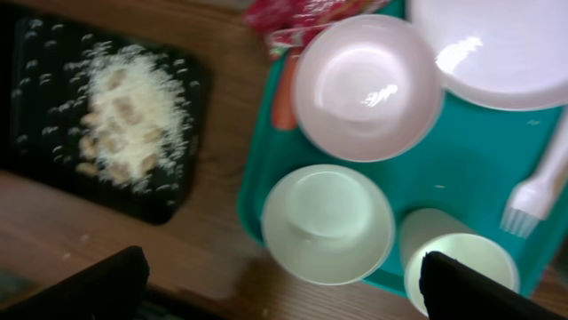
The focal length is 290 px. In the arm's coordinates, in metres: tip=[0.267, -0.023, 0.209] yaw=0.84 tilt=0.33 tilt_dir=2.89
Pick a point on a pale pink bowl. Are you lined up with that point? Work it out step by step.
Pale pink bowl: pixel (367, 92)
Going straight down, the gripper lands at: (313, 168)
Offset right in the picture ≈ 0.049 m
Offset up in the picture ≈ 0.068 m
Picture right, in the arm's axes = (cos(yaw), sin(yaw)) = (cos(0.84), sin(0.84)) = (0.667, 0.745)
Picture up, in the arm's axes = (-sin(yaw), cos(yaw)) = (-0.745, 0.667)
Move = offset right × picture right + offset up × picture up = 0.049 × (0.667, 0.745) + 0.068 × (-0.745, 0.667) = (-0.018, 0.082) m
Target = tip + move = (0.267, -0.023) + (-0.018, 0.082) = (0.249, 0.059) m
Length of the move = √((-0.018)² + 0.082²) = 0.084 m
Lined up (within 0.02 m)? 0.084 ≥ 0.02, so no
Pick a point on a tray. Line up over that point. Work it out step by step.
Tray: pixel (32, 159)
Going straight down, the gripper lands at: (313, 168)
Offset right in the picture ≈ -0.361 m
Offset up in the picture ≈ -0.012 m, after correcting for the viewing angle (in raw pixels, the point is above the landing spot)
Picture right, in the arm's axes = (cos(yaw), sin(yaw)) = (cos(0.84), sin(0.84)) = (0.667, 0.745)
Picture up, in the arm's axes = (-sin(yaw), cos(yaw)) = (-0.745, 0.667)
Move = offset right × picture right + offset up × picture up = -0.361 × (0.667, 0.745) + (-0.012) × (-0.745, 0.667) = (-0.232, -0.277) m
Target = tip + move = (0.267, -0.023) + (-0.232, -0.277) = (0.035, -0.300) m
Length of the move = √((-0.232)² + (-0.277)²) = 0.361 m
Lined up to begin with (within 0.02 m)? 0.361 ≥ 0.02, so no
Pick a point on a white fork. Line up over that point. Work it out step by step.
White fork: pixel (533, 196)
Going straight down, the gripper lands at: (313, 168)
Offset right in the picture ≈ 0.203 m
Offset up in the picture ≈ -0.026 m
Picture right, in the arm's axes = (cos(yaw), sin(yaw)) = (cos(0.84), sin(0.84)) = (0.667, 0.745)
Picture up, in the arm's axes = (-sin(yaw), cos(yaw)) = (-0.745, 0.667)
Move = offset right × picture right + offset up × picture up = 0.203 × (0.667, 0.745) + (-0.026) × (-0.745, 0.667) = (0.155, 0.134) m
Target = tip + move = (0.267, -0.023) + (0.155, 0.134) = (0.422, 0.111) m
Length of the move = √(0.155² + 0.134²) = 0.205 m
Lined up to begin with (within 0.02 m)? 0.205 ≥ 0.02, so no
